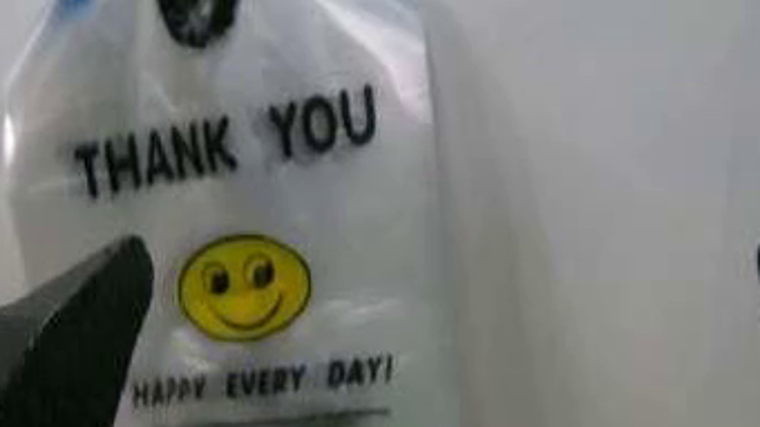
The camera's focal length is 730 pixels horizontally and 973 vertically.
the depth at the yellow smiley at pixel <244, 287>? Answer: 21.7 inches
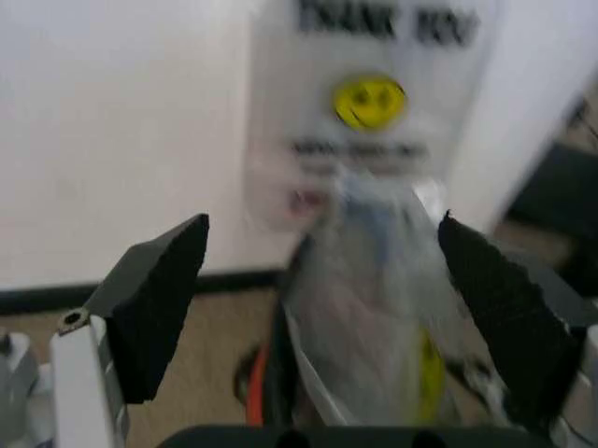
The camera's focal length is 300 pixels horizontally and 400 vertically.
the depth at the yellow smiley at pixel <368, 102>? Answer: 16.9 inches
